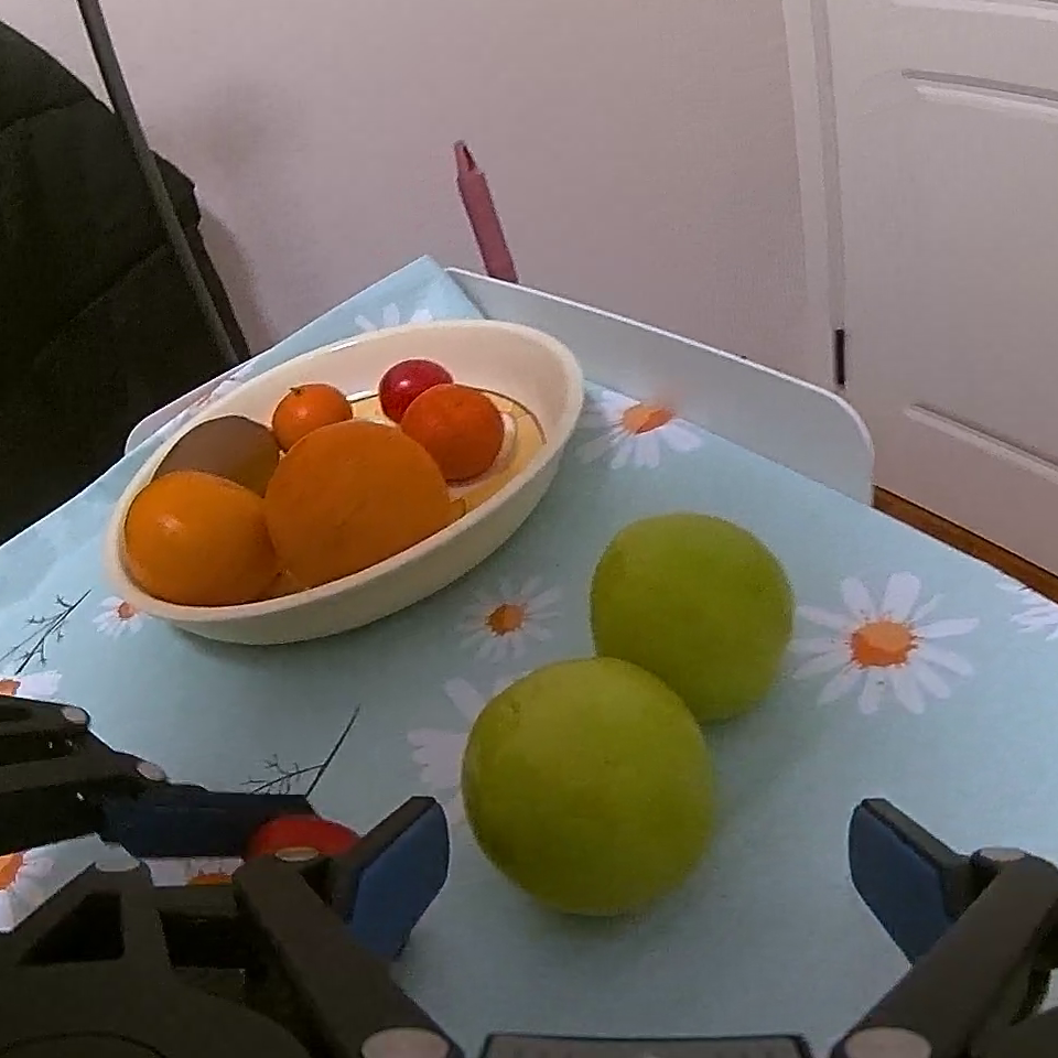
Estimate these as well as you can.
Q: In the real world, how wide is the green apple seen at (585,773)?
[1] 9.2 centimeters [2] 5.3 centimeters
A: [2]
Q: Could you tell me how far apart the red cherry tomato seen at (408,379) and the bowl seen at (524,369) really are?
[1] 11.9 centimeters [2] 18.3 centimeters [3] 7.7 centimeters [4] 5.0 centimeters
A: [4]
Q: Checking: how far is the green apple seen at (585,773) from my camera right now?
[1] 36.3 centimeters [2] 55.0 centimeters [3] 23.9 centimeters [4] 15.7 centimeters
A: [4]
